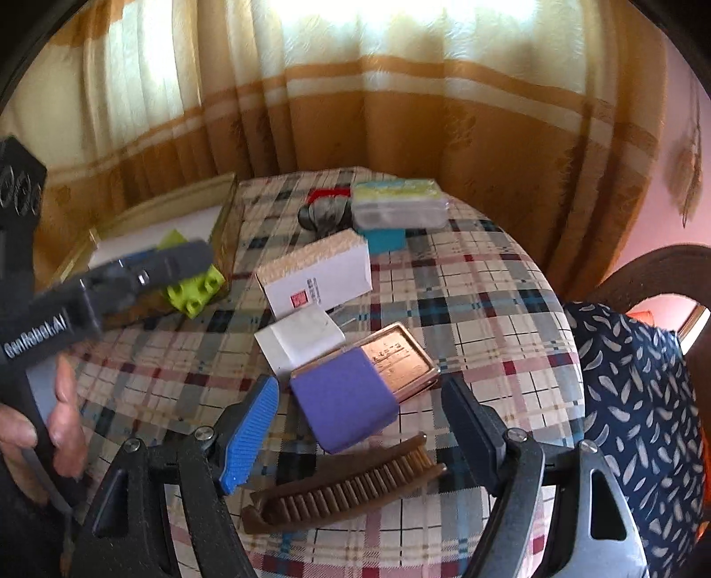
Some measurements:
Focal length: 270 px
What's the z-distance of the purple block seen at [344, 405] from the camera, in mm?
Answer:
Approx. 114 millimeters
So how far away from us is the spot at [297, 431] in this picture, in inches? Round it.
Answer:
Approx. 5 inches
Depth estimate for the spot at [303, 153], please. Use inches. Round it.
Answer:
Approx. 19 inches
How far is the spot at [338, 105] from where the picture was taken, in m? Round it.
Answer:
Approx. 0.42 meters
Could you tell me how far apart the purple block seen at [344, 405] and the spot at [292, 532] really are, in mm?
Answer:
Approx. 75 millimeters
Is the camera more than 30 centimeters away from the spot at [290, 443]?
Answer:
No
